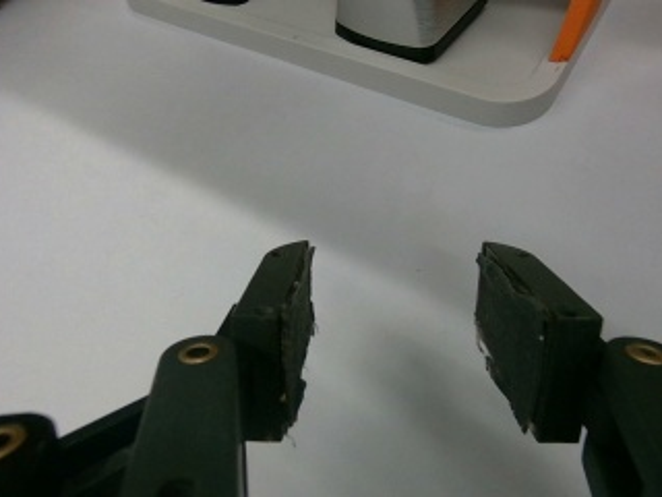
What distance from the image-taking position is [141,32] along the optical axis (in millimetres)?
240

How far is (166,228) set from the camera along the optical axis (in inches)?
6.62

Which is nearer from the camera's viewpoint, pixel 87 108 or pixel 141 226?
pixel 141 226

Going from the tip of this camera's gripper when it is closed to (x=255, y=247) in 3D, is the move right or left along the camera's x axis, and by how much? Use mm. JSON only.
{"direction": "left", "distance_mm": 41}

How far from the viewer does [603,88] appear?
0.17 metres

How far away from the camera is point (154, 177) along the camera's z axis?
0.600 feet

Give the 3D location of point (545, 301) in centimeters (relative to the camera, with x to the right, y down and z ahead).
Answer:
(3.5, 0.9, 7.1)

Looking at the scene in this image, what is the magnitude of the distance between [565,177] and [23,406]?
18.9 centimetres

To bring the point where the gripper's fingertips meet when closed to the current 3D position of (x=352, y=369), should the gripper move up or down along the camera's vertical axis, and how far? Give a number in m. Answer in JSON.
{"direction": "down", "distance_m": 0.028}

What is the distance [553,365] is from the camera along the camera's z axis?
68 millimetres

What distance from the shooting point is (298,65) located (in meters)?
0.20

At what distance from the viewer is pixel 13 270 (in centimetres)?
17.0

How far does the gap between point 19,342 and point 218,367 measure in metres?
0.12

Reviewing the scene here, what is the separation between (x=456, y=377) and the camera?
123 mm

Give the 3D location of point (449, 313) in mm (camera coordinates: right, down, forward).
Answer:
(36, 20, 133)

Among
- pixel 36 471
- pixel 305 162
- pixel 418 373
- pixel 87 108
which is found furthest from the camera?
pixel 87 108

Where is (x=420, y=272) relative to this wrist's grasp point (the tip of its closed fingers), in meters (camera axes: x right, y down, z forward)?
(0.013, 0.001, 0.030)

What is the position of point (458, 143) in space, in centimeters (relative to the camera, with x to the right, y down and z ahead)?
(4.8, -3.9, 16.6)

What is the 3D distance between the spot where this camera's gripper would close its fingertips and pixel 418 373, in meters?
0.03

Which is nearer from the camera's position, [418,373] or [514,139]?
[418,373]

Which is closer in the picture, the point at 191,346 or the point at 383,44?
the point at 191,346

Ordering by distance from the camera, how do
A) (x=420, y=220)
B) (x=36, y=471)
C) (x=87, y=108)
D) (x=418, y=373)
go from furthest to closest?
(x=87, y=108) > (x=420, y=220) > (x=418, y=373) > (x=36, y=471)

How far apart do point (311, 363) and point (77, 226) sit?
108mm

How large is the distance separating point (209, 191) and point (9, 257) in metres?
0.08

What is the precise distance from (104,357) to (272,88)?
12.6 cm

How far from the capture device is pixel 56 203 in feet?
0.60

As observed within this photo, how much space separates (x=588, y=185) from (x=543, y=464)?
0.301 ft
